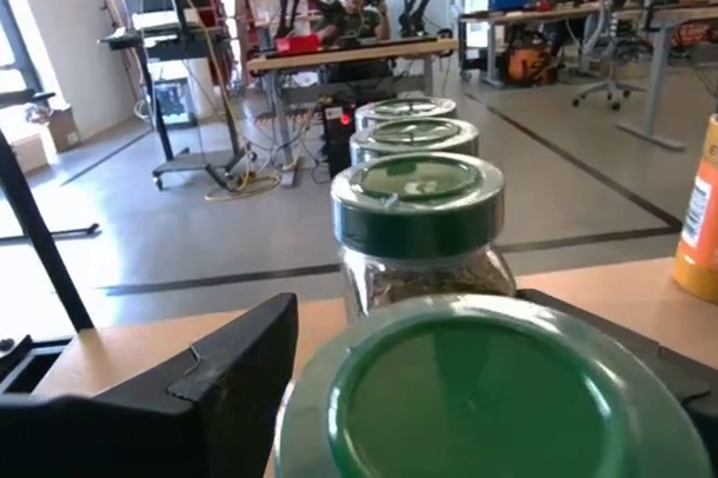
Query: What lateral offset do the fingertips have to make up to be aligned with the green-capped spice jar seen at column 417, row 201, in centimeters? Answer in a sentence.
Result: It comes to 0.3 centimeters to the right.
